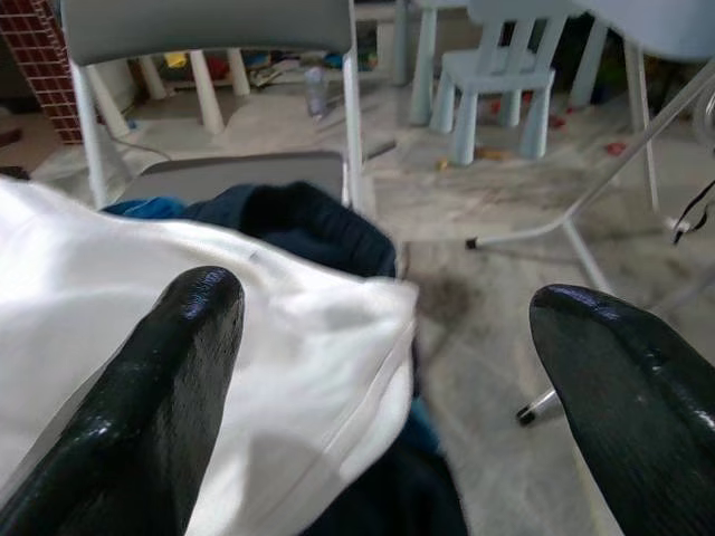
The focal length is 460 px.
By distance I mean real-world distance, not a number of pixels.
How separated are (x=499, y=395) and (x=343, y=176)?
511 millimetres

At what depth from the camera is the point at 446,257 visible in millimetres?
1156

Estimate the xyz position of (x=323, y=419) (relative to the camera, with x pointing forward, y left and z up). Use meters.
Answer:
(0.148, 0.012, -0.050)

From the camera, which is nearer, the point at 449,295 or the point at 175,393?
the point at 175,393

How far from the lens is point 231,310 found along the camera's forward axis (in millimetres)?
95

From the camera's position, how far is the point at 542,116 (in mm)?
1450

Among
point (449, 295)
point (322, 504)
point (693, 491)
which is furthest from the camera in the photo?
point (449, 295)

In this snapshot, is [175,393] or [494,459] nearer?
[175,393]

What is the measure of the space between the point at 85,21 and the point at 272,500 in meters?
0.770

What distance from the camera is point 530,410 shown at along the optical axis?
2.674ft

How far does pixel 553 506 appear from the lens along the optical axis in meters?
0.719

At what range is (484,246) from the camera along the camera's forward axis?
1185 millimetres

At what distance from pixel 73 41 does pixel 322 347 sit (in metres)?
0.735

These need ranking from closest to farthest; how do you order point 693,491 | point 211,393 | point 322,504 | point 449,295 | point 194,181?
point 693,491 → point 211,393 → point 322,504 → point 194,181 → point 449,295

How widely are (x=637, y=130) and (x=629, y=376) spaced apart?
1.051 meters

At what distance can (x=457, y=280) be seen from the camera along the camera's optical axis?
3.580 ft

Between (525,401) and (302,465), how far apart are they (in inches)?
32.14

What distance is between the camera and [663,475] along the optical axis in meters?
0.064

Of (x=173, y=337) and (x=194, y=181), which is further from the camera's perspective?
(x=194, y=181)

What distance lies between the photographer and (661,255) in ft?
3.709

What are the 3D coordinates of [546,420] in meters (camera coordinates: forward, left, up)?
(0.829, -0.343, -0.282)

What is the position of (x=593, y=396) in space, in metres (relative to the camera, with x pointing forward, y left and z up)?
(0.080, -0.042, -0.023)
